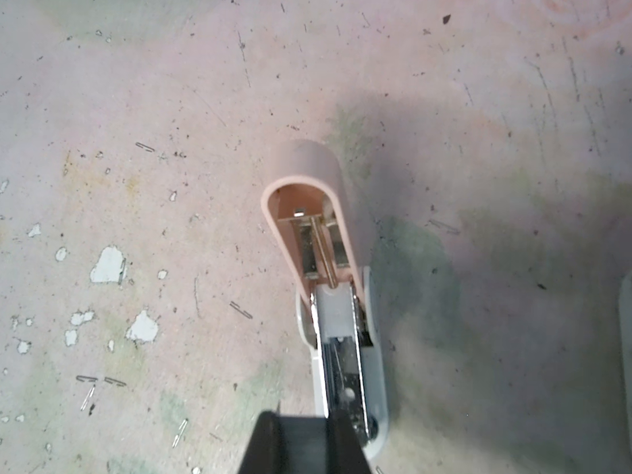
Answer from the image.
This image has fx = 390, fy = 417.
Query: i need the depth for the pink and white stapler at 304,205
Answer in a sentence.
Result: The z-distance from the camera to the pink and white stapler at 304,205 is 4.5in.
